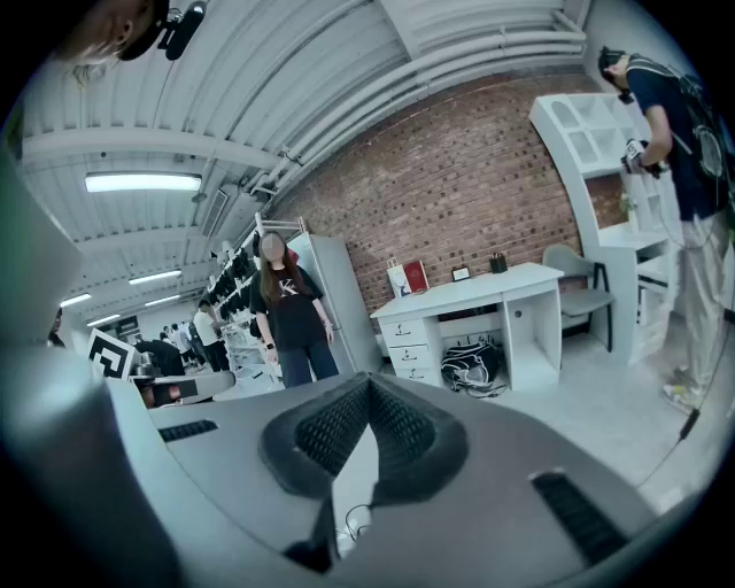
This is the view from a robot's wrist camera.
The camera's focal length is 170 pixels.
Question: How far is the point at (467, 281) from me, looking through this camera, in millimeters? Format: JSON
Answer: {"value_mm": 1233}

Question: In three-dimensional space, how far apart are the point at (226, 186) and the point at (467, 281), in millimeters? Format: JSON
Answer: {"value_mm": 3119}

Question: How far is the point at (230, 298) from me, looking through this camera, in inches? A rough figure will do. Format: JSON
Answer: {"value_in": 85}

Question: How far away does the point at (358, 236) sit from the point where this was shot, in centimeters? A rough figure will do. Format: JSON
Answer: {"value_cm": 177}

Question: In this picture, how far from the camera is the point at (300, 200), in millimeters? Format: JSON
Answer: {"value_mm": 2067}

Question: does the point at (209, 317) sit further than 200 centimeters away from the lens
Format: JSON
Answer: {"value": true}

